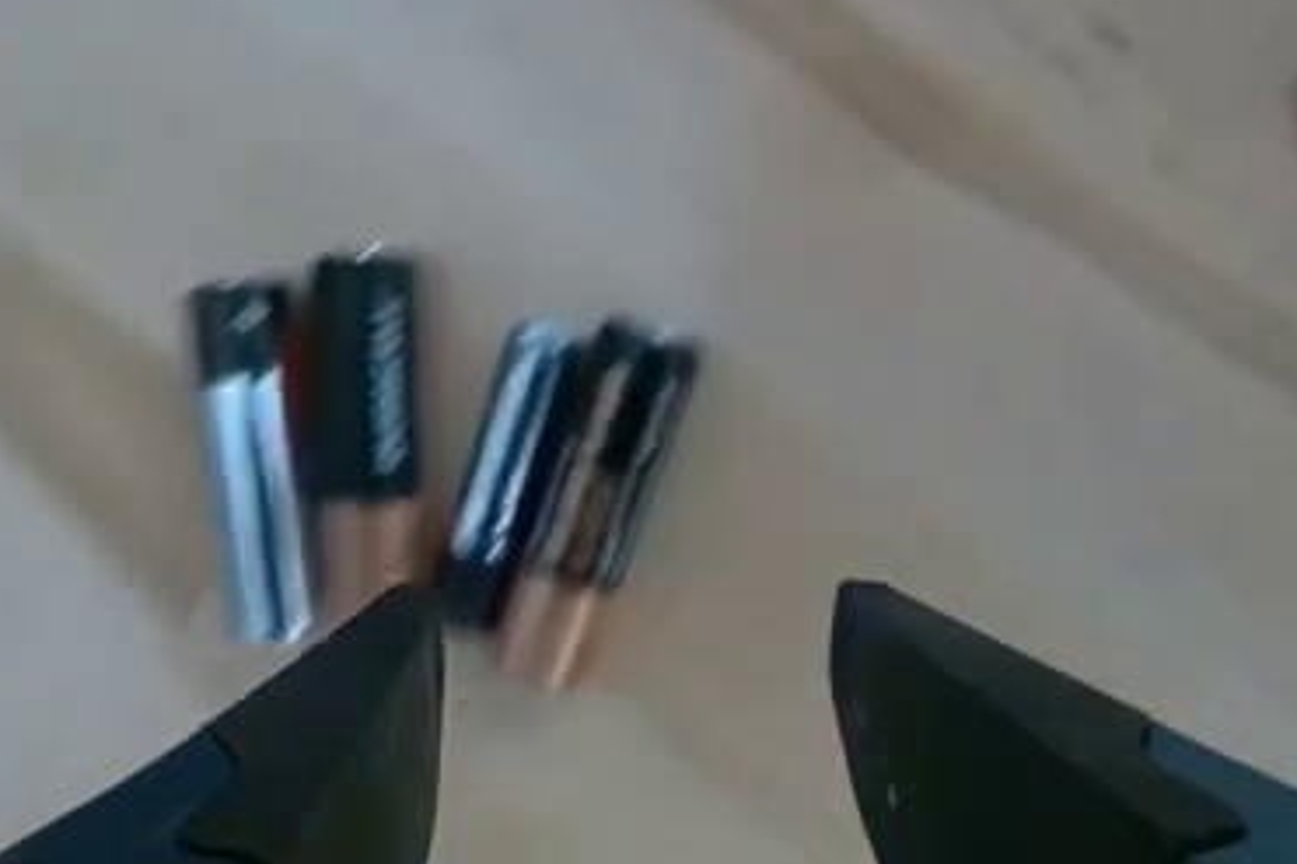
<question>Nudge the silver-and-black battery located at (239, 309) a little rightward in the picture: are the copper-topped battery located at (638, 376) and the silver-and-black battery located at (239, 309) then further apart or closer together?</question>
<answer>Closer together</answer>
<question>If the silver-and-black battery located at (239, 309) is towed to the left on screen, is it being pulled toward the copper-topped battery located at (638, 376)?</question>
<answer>No</answer>
